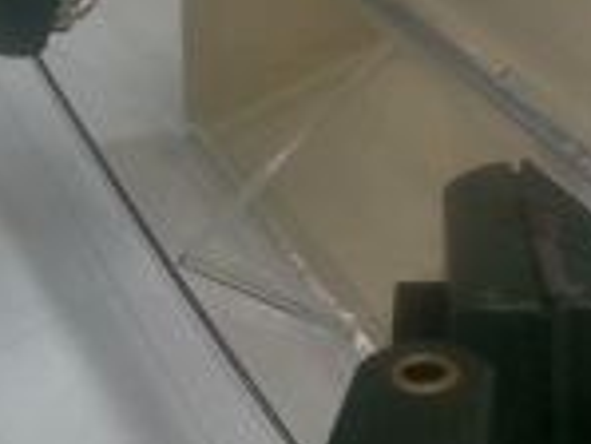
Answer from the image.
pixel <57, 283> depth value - 33.4 cm
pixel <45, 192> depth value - 36.6 cm
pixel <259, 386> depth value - 28.9 cm
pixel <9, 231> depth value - 35.5 cm
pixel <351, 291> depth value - 30.7 cm
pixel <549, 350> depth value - 8.0 cm
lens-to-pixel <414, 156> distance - 34.5 cm
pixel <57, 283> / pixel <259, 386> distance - 9.2 cm
